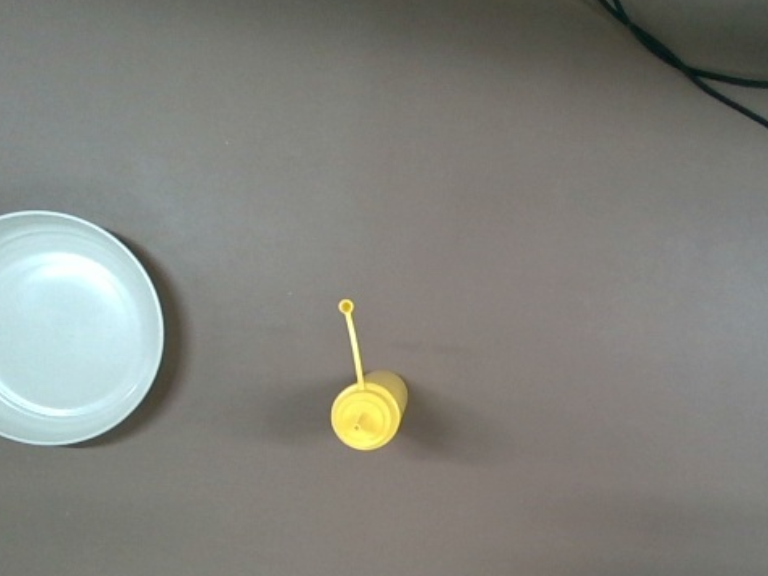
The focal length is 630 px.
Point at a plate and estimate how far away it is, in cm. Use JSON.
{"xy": [55, 311], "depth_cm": 54.6}
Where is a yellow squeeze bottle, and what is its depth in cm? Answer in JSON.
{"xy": [367, 411], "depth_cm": 42.4}
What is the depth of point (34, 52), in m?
0.53
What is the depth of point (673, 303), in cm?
58.0
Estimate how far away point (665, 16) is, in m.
0.56
